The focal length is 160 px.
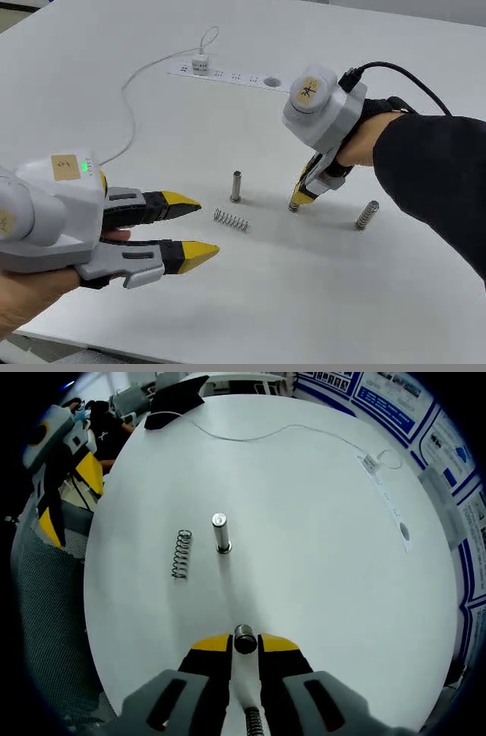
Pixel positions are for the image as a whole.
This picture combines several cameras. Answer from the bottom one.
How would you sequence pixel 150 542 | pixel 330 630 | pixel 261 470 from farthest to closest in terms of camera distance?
pixel 261 470 > pixel 150 542 > pixel 330 630

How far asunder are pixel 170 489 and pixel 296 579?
20.7 centimetres

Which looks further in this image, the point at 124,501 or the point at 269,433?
the point at 269,433

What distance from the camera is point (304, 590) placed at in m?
0.165

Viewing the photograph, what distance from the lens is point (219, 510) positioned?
18.9cm

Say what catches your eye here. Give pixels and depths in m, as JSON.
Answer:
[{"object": "bare pin", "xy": [220, 533], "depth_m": 0.131}]

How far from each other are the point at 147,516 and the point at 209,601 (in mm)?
144

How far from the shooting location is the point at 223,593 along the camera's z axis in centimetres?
16.0

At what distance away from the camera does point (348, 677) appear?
13.2 centimetres

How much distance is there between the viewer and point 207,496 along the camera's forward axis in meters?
0.195

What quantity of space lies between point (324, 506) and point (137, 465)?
1.123 ft

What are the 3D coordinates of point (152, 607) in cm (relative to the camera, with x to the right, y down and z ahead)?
(-10.4, 5.3, 15.0)

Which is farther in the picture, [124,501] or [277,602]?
[124,501]

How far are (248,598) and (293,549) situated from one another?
0.077 metres

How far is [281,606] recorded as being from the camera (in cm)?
15.9

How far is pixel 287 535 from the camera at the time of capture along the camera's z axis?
0.183 metres

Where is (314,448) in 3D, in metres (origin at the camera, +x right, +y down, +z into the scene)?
(0.140, -0.227, 0.249)

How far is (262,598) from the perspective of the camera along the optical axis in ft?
0.526
